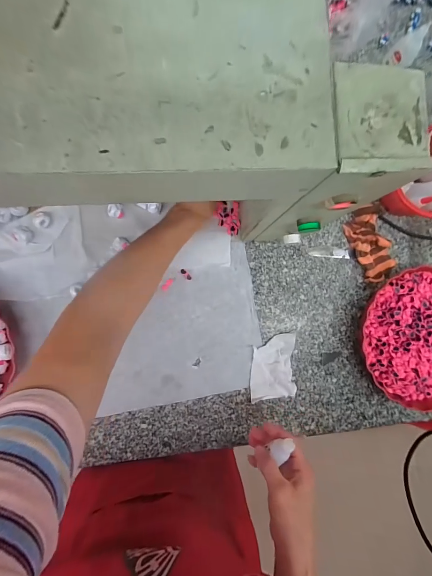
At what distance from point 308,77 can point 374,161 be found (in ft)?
0.260

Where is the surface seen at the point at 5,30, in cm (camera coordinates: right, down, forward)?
(-13.7, -16.8, 17.9)

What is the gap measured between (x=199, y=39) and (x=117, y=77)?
0.065 m

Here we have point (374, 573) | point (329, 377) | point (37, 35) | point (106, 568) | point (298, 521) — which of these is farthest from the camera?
point (374, 573)

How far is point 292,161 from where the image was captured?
20.2 centimetres

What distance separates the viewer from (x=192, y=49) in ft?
0.636

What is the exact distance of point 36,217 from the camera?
428 mm

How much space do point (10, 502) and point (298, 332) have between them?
44.5 centimetres

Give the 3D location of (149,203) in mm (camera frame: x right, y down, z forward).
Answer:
(-108, -137, 446)

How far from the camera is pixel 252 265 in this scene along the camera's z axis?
492 mm

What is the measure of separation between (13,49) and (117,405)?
1.512 ft

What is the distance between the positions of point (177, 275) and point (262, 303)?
15.8 cm

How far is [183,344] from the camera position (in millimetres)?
475

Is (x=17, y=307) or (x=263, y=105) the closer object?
(x=263, y=105)

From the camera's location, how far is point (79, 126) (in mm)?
187

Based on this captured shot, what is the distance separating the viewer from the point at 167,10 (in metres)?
0.193

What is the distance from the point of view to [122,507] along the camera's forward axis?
0.356 meters

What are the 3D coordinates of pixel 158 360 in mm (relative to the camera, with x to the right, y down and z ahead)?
(-99, 124, 468)

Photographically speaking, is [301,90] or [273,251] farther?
[273,251]

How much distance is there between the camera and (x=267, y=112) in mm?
199

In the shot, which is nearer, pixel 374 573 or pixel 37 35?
pixel 37 35

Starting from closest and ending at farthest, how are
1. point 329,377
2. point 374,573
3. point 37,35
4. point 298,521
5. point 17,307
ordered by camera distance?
point 37,35 < point 298,521 < point 17,307 < point 329,377 < point 374,573

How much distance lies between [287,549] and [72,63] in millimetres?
475
